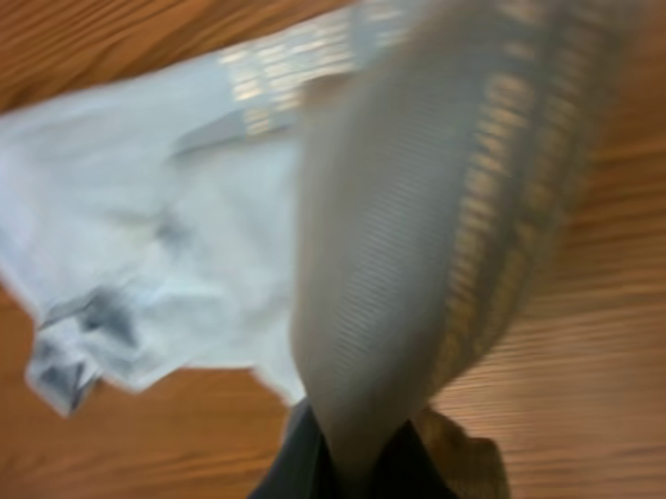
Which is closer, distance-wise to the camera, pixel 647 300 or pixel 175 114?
pixel 647 300

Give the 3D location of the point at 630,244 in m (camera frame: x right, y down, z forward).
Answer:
(0.134, -0.002, 0.196)

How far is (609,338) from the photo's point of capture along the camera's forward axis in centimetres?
21.6

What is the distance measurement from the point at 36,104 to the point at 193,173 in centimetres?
11.2

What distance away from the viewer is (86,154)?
0.269 m

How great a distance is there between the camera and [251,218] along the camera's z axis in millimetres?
251

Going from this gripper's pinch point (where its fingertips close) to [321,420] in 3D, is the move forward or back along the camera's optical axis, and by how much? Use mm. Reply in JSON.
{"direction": "back", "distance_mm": 20}

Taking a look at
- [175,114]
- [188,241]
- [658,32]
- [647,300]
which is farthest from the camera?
[188,241]

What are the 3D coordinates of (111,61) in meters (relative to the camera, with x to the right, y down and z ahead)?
(-0.121, -0.103, 0.249)

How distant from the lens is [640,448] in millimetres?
232

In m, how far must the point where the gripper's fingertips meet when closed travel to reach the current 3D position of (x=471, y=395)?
0.184

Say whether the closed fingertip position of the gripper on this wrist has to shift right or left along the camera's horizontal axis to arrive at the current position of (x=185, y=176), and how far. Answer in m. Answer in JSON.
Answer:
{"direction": "left", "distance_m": 0.087}

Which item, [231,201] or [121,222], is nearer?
[231,201]

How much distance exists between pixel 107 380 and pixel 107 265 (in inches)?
4.53

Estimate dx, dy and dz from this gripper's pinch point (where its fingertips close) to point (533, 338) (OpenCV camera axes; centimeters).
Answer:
(10.0, 1.2, 13.4)

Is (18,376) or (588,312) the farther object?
(18,376)

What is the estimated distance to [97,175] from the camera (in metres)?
0.273

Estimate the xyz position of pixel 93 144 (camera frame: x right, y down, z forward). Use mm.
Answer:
(-138, -61, 265)

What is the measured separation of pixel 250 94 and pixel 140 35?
2.70 inches

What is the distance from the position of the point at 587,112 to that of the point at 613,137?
0.016 m

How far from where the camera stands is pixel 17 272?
32.5 centimetres

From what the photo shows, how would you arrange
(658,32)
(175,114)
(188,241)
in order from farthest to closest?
(188,241), (175,114), (658,32)

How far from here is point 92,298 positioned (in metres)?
0.315

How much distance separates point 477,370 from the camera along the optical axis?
9.75 inches

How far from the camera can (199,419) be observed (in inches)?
13.52

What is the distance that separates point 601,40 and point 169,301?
0.272 meters
